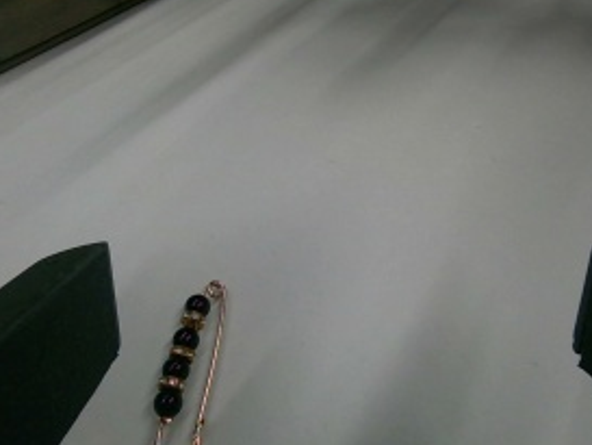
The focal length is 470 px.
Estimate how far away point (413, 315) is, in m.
0.154
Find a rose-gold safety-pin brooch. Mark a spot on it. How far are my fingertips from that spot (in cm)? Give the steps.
Where the fingertips would meet: at (343, 259), depth ≈ 11.4 cm
Rose-gold safety-pin brooch: at (168, 402), depth ≈ 12.6 cm
Forward = object depth − fingertip depth = 12.6 − 11.4 = 1.2 cm
Right of the fingertips ≈ -4.6 cm
Down from the fingertips ≈ 3.9 cm
Distance = √(forward² + right² + down²) = √(1.2² + (-4.6)² + 3.9²) = 6.1 cm
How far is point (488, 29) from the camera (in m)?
0.272
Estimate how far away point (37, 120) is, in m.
0.197
